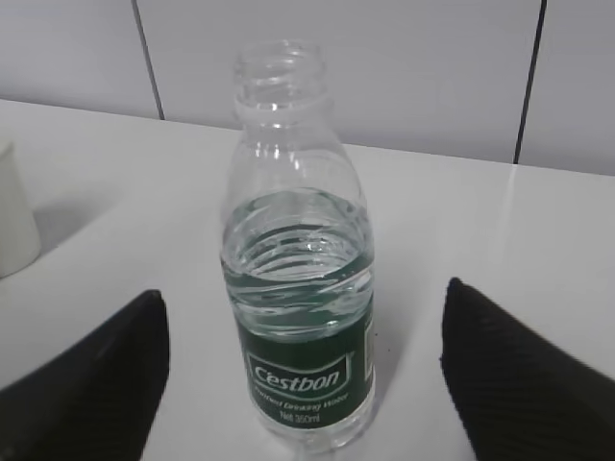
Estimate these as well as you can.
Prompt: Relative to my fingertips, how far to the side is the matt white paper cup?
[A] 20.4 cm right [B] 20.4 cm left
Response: B

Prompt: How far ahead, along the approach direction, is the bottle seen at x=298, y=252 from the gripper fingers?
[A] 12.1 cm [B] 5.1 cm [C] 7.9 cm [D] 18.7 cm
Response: B

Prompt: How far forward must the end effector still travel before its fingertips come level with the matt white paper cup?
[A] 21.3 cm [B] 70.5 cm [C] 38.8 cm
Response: A

